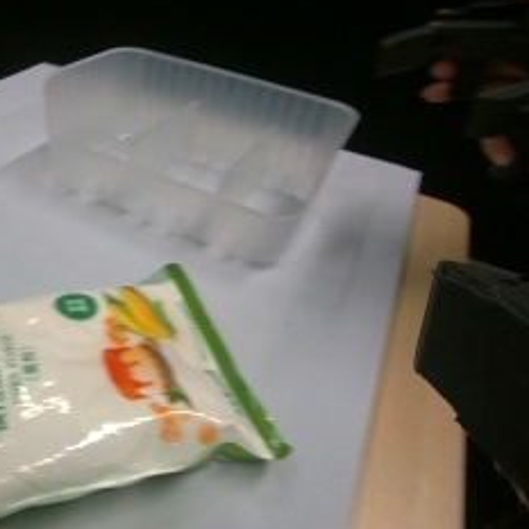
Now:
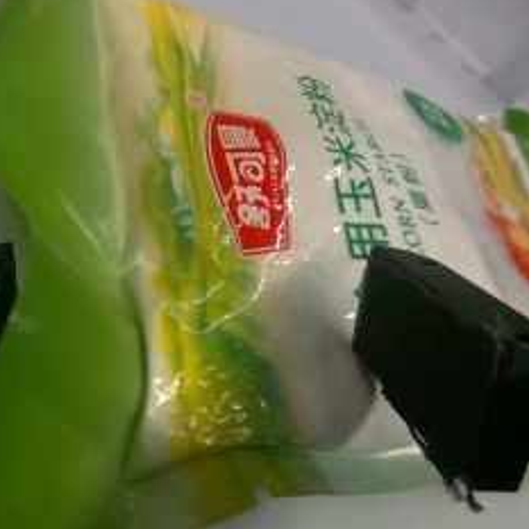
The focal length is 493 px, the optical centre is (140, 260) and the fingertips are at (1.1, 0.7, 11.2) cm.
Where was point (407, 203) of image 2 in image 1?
[20, 373]
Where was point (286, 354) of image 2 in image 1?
out of view
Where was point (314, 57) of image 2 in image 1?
out of view
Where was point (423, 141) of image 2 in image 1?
[55, 329]
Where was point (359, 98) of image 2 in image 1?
[11, 322]
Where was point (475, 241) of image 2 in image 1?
[69, 377]
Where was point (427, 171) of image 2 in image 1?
[49, 347]
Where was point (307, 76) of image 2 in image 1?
out of view
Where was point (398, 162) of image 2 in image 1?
[23, 351]
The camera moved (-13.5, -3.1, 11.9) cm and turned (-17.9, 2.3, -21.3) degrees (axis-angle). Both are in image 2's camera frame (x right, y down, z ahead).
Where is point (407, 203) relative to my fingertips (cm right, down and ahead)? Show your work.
In image 1: (20, 373)
Lens distortion: small
With the camera's turn undone = (20, 373) rotated by (17.9, -2.3, 21.3) degrees = (-4, 166)
Disparity in x = -4 − 407 = -411 px
Pixels from centre = -4 − 140 = -144 px
Depth = (focal length × move right − pixels from centre × move ahead) / disparity = (493 × (-13.5) − (-144) × 11.9) / (-411) = (-6655.5 − (-1713.6)) / (-411) = -4941.9 / (-411) = 12.0 cm
Right of the camera = (x − centre x) × depth / focal length = (407 − 140) × 12.0 / 493 = 6.5 cm
Down from the camera = (y − centre y) × depth / focal length = (203 − 260) × 12.0 / 493 = -1.4 cm
From the fingertips = (right, down, depth) − fingertips = (6.5, -1.4, 12.0) − (1.1, 0.7, 11.2) = (5.4, -2.1, 0.8) cm
Between the fingers? no
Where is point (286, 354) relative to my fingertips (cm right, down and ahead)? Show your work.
In image 1: out of view, so can't triangulate
Estimated depth ≈ 9.5 cm
Right of the camera = (x − centre x) × depth / focal length = (286 − 140) × 9.5 / 493 = 2.8 cm
Down from the camera = (y − centre y) × depth / focal length = (354 − 260) × 9.5 / 493 = 1.8 cm
From the fingertips = (right, down, depth) − fingertips = (2.8, 1.8, 9.5) − (1.1, 0.7, 11.2) = (1.7, 1.1, -1.7) cm
Between the fingers? yes
